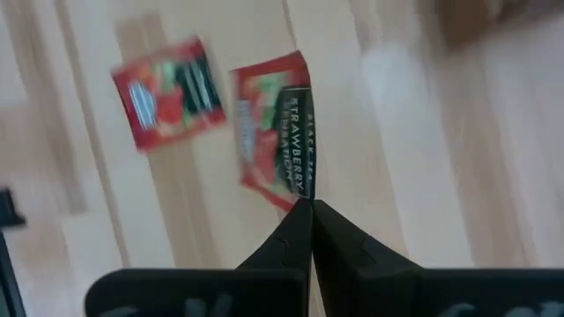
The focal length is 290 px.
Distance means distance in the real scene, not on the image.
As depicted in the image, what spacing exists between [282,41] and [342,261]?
18.2 cm

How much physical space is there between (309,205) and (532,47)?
0.210 m

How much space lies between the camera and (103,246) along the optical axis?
233 millimetres

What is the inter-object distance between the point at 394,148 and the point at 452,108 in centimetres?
4.9

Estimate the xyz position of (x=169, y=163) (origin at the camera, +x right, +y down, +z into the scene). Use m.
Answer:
(-0.088, 0.002, 0.223)

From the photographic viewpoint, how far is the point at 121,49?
0.726 ft

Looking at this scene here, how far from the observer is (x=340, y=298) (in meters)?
0.069

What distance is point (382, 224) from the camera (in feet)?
0.694

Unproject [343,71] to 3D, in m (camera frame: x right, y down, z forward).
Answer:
(0.044, -0.064, 0.208)

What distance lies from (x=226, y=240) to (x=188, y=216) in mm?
35

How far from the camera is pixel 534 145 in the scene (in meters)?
0.199

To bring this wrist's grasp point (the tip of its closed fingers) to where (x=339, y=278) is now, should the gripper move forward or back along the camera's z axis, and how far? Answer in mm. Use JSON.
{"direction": "back", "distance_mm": 40}

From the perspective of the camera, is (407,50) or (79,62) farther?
(79,62)

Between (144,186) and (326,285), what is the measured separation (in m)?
0.189

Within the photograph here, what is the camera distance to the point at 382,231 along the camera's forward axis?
0.212 m

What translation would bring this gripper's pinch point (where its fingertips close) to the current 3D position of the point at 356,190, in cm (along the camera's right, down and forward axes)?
(4.3, 0.4, 10.3)

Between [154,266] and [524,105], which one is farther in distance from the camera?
[154,266]

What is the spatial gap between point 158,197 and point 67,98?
0.109 meters

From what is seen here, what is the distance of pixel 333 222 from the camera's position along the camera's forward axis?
0.085 meters

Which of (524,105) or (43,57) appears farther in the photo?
(43,57)

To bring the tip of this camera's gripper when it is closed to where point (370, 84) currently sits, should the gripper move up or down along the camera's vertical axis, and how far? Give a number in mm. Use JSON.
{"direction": "up", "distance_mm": 73}

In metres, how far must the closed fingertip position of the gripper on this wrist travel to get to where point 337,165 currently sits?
0.108

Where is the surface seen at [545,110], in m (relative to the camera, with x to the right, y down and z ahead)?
(0.182, -0.035, 0.197)

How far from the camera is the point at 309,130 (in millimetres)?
120

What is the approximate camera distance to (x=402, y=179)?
0.684ft
